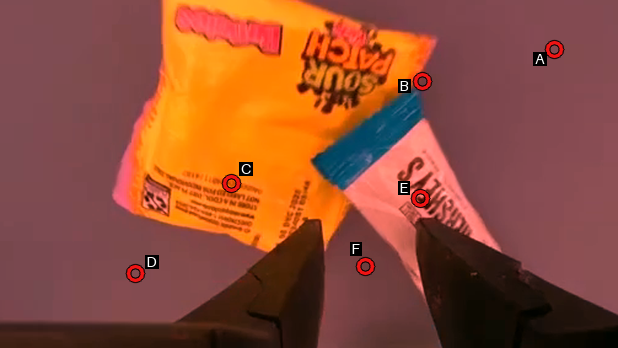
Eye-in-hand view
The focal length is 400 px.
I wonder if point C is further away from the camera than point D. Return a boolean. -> False
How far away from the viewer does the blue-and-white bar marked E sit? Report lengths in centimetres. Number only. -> 10.7
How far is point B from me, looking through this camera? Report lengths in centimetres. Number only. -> 11.2
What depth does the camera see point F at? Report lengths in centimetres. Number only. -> 13.6
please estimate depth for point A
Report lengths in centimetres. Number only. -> 11.0
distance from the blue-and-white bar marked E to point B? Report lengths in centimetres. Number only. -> 3.4
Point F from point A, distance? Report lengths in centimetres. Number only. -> 8.9
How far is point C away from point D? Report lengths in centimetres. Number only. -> 5.5
